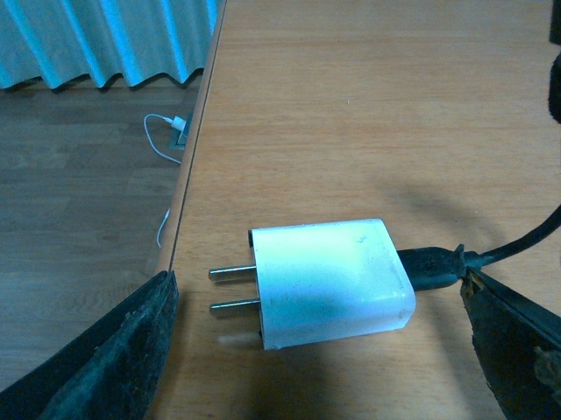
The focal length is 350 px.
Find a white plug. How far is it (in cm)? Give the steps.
Pixel: (334, 282)
Opposite edges: (299, 226), (319, 341)
Apparent size = √((319 − 299)² + (341 − 226)²) = 117 px
True size ≈ 3.8 cm
Distance from the camera = focal length × true size ÷ apparent size = 350 × 3.8 ÷ 117 = 11.4 cm
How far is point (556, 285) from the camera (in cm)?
13.2
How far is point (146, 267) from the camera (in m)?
0.747
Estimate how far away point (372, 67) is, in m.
0.259
